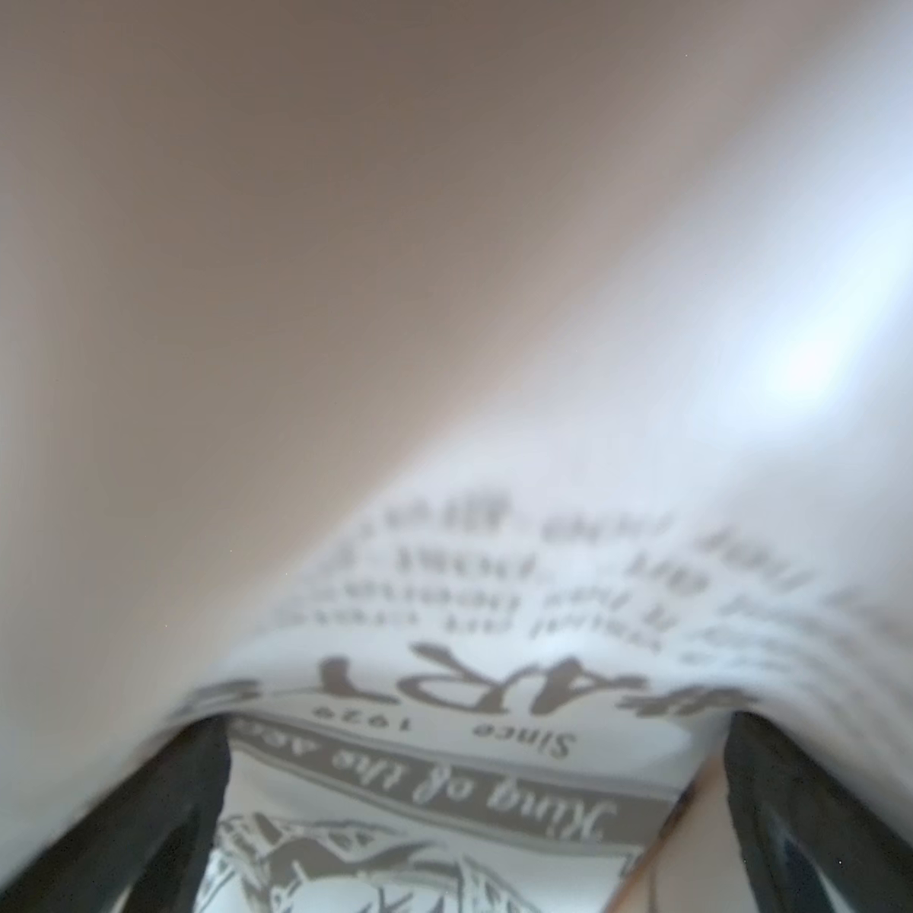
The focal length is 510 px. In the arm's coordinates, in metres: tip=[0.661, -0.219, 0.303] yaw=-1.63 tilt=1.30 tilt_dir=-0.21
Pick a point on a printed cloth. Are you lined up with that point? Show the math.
Printed cloth: pixel (481, 789)
Where the gripper would land if lowered straight down: (483, 737)
Offset right in the image ≈ 0.006 m
Offset up in the image ≈ -0.005 m
Image right, in the arm's axes = (cos(yaw), sin(yaw)) = (cos(-1.63), sin(-1.63)) = (-0.059, -0.998)
Image up, in the arm's axes = (-sin(yaw), cos(yaw)) = (0.998, -0.059)
Move = offset right × image right + offset up × image up = 0.006 × (-0.059, -0.998) + (-0.005) × (0.998, -0.059) = (-0.005, -0.006) m
Target = tip + move = (0.661, -0.219) + (-0.005, -0.006) = (0.656, -0.225) m
Length of the move = √((-0.005)² + (-0.006)²) = 0.008 m
Lined up (within 0.02 m)? 0.008 < 0.02, so yes
